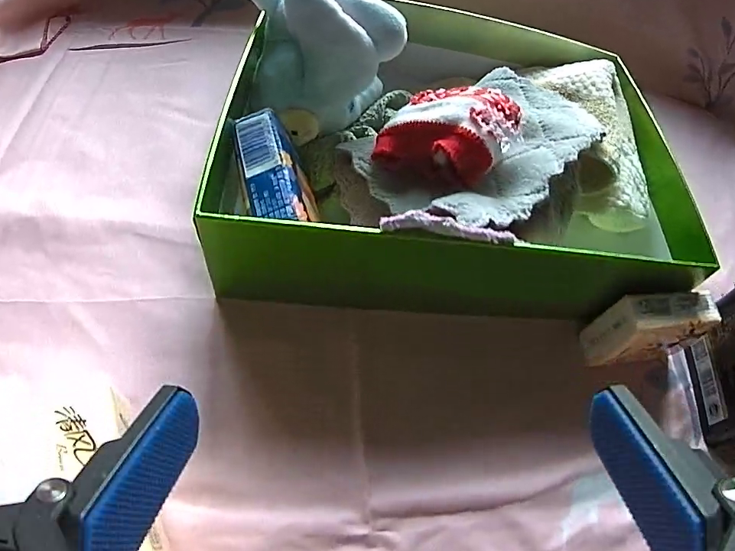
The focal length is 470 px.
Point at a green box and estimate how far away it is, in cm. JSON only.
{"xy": [398, 277], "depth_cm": 21.4}
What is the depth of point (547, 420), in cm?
22.9
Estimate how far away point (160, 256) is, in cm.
23.0
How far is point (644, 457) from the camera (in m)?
0.080
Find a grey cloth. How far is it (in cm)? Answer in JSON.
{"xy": [498, 193], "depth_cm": 21.8}
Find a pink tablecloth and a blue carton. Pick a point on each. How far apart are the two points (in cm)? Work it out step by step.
Pink tablecloth: at (368, 445), depth ≈ 20.5 cm
Blue carton: at (268, 163), depth ≈ 20.9 cm
Difference in the image plane ≈ 13.9 cm
Depth difference = 20.9 - 20.5 = 0.4 cm
Distance = √(difference in the image plane² + depth difference²) = √(13.9² + 0.4²) = 13.9 cm
